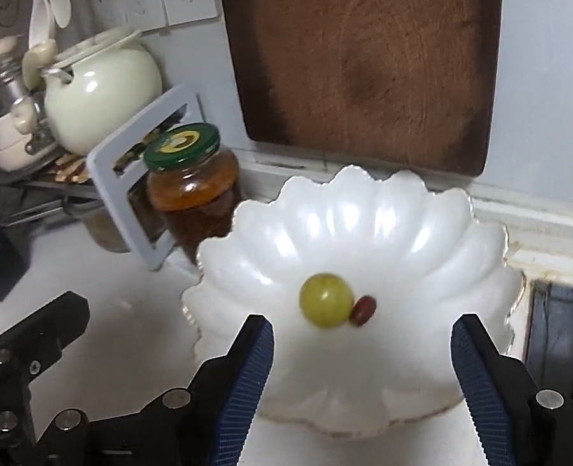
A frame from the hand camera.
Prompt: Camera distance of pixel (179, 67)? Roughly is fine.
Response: It's about 478 mm away.

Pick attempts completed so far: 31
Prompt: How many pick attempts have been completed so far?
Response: 31 attempts

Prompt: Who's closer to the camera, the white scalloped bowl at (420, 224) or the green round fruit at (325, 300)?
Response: The green round fruit is in front.

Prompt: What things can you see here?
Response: There is a bowl with two small fruit-like items in it, a lidded glass jar, a pot, a brown wooden board and black gripper parts.

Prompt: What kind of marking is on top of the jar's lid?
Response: A yellow label-like design

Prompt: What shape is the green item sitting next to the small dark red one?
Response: Round, like a ball

